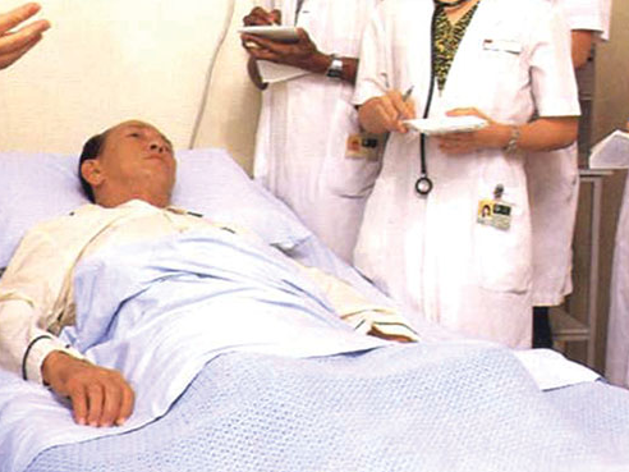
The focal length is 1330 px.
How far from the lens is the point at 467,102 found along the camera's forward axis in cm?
278

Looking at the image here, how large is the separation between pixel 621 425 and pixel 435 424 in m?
0.41

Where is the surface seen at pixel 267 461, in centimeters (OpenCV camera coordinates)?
(-6, 28, 170)

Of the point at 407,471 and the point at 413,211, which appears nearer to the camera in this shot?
the point at 407,471

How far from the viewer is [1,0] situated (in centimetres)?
323

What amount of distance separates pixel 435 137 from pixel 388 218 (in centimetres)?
20

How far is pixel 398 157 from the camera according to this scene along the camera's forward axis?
287cm

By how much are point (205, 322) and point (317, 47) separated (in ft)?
4.29

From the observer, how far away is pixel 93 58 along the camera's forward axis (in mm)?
3367

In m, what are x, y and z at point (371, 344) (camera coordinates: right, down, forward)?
(0.09, 0.16, 2.04)

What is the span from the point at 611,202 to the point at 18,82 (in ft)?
6.05

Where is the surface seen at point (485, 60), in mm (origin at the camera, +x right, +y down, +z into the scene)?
(360, -370, 2780)

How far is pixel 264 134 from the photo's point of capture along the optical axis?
335 cm

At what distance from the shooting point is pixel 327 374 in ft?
6.19

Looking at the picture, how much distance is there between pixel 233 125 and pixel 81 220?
1076 mm

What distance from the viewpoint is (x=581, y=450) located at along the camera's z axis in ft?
5.70

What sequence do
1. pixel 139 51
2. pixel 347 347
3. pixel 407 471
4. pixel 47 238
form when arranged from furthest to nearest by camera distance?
1. pixel 139 51
2. pixel 47 238
3. pixel 347 347
4. pixel 407 471

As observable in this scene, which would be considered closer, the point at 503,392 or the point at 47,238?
the point at 503,392

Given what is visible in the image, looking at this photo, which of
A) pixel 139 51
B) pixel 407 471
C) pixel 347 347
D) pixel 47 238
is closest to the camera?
pixel 407 471

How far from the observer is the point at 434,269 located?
278 cm

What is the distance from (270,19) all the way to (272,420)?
5.56ft

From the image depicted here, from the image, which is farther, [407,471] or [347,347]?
[347,347]

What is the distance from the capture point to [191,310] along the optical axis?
2115mm
